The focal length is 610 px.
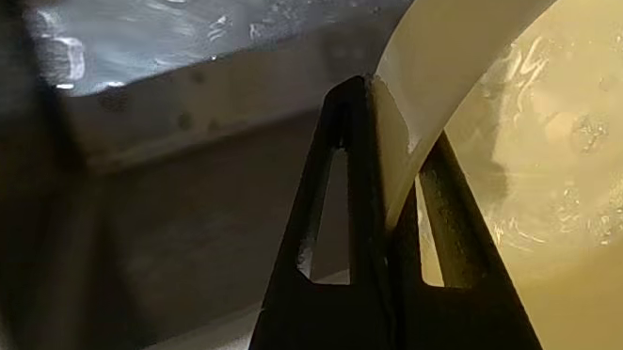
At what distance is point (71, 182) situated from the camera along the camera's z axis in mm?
365

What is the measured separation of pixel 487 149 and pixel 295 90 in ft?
0.94

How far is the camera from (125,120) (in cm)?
39.6

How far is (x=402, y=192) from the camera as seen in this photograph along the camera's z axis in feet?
0.31

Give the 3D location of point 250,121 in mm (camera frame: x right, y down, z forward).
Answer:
(-40, -36, 420)

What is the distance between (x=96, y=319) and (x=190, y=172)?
5.70 inches

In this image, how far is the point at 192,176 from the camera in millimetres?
359

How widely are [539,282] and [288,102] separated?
0.29 metres

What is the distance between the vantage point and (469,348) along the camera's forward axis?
77 millimetres

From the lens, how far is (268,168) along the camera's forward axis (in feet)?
1.15

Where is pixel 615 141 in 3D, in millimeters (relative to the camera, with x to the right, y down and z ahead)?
(77, -8, 155)

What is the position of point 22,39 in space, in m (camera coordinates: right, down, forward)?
(-0.173, -0.081, 0.365)

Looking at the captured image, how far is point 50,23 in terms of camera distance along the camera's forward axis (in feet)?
1.21

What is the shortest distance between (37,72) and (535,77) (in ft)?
1.04

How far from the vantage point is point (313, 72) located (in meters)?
0.43

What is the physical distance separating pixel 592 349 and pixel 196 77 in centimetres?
31.5

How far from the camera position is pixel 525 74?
14.7 cm
